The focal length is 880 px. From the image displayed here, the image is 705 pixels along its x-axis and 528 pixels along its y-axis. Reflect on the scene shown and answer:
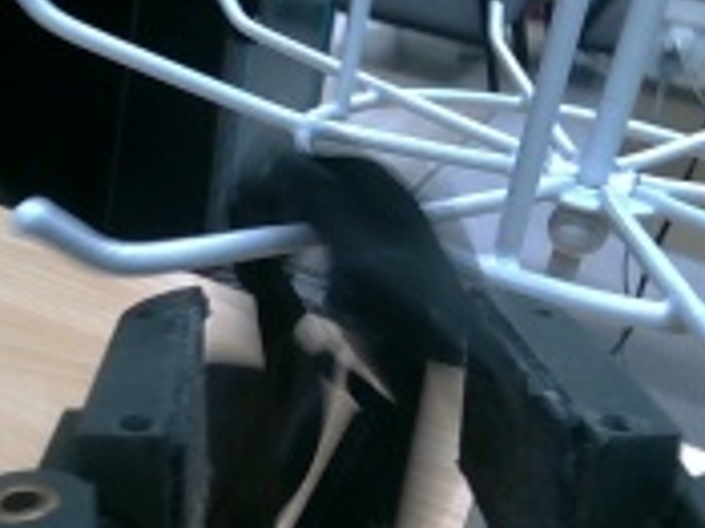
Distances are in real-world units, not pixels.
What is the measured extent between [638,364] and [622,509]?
181.1 centimetres

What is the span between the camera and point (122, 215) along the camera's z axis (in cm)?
139.4

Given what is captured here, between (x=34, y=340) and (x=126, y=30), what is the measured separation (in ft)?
2.997

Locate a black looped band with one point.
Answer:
(344, 247)

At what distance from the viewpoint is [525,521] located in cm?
8.4

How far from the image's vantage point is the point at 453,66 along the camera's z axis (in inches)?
134.01

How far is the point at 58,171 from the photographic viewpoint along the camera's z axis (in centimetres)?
137.2

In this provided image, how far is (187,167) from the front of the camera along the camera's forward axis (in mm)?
1458

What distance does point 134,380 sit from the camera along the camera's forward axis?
3.16 inches

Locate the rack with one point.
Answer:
(110,247)

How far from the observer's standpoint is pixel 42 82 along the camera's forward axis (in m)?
1.312

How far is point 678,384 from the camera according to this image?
175.1 cm

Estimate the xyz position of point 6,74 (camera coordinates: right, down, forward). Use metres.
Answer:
(-0.537, -0.293, 1.327)

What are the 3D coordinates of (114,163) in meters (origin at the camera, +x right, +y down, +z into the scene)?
(-0.366, -0.153, 1.325)
